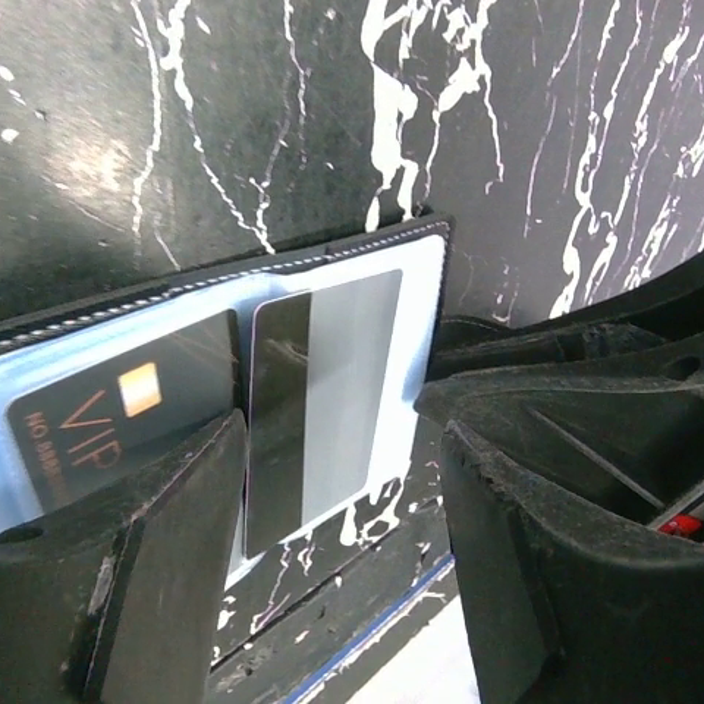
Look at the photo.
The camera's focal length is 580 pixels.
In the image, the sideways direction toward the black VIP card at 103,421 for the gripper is left.
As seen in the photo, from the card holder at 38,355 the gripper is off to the right.
